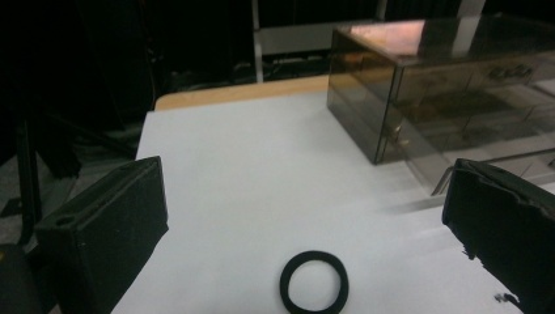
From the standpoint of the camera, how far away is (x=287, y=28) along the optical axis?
183.8 centimetres

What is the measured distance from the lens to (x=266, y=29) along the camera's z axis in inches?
71.00

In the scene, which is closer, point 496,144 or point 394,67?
point 394,67

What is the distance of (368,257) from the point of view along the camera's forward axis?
0.210 metres

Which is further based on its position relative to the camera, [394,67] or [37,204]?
[37,204]

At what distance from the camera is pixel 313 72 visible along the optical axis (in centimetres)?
211.0

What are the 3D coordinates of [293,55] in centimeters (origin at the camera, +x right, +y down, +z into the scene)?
(12.2, -76.4, 212.9)

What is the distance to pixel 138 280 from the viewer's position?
20.1cm

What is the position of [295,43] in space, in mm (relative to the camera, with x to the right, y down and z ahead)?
(118, -765, 1910)

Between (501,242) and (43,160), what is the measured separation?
1.553 metres

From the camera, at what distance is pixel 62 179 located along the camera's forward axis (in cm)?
127.0

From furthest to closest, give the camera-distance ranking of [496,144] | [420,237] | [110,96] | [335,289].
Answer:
[110,96] > [496,144] > [420,237] > [335,289]

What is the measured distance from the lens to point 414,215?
23.9cm

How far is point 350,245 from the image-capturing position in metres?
0.218

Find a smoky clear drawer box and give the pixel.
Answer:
(432, 84)

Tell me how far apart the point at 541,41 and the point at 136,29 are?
1383mm

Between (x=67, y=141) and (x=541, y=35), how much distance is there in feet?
5.180

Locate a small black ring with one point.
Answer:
[314, 289]

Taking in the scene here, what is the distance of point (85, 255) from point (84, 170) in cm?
152.7
